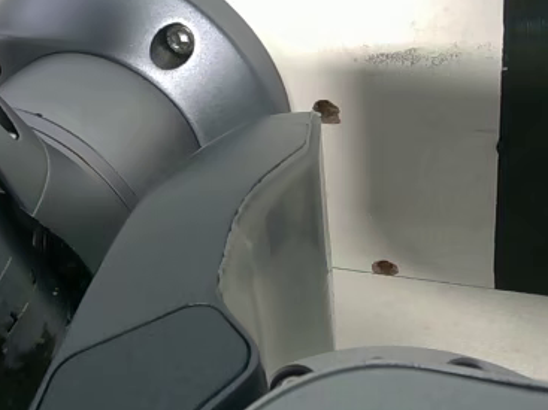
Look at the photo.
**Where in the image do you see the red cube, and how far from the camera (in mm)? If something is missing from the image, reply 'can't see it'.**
can't see it

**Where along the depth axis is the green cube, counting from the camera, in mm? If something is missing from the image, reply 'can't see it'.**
can't see it

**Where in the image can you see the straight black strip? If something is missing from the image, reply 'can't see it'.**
(542, 38)

